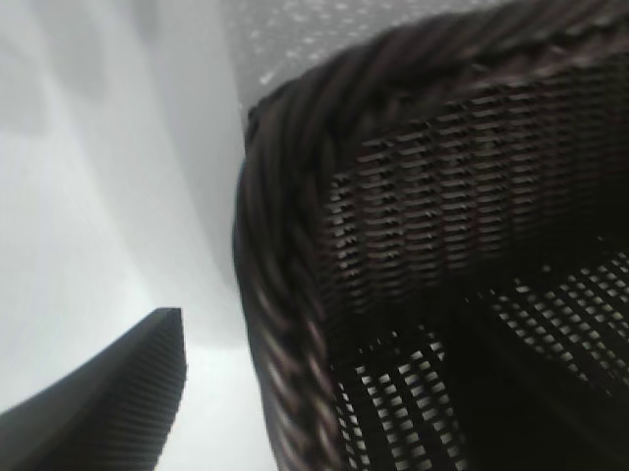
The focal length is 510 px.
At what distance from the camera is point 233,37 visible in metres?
0.177

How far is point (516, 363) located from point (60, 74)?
0.155 meters

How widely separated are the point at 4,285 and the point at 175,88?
9.1cm

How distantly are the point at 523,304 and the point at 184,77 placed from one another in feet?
0.675

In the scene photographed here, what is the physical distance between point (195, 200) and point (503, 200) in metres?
0.146

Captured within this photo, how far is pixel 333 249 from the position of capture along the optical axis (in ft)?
0.728

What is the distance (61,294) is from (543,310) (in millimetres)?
232

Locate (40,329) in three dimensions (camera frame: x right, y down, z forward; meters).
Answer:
(-0.103, 0.039, 0.188)

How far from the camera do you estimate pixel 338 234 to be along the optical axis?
0.721 feet

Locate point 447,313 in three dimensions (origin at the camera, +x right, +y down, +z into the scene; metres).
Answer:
(0.065, 0.047, 0.260)

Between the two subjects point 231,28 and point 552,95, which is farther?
point 552,95

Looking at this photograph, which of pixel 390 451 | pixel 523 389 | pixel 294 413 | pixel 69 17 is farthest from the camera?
pixel 390 451

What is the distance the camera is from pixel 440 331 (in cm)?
26.1

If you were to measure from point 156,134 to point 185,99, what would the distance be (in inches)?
0.63

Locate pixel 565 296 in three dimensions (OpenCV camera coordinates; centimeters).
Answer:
(13.3, 4.1, 27.8)

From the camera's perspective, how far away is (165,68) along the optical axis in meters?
0.173

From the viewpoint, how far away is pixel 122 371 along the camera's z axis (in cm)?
8.6

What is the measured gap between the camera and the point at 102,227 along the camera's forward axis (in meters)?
0.183

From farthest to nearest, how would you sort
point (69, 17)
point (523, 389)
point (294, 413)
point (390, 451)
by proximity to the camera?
point (390, 451), point (69, 17), point (294, 413), point (523, 389)

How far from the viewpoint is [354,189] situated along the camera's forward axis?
216 millimetres

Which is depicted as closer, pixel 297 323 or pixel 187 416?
pixel 297 323

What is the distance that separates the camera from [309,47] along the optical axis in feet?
0.618

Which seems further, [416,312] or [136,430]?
[416,312]
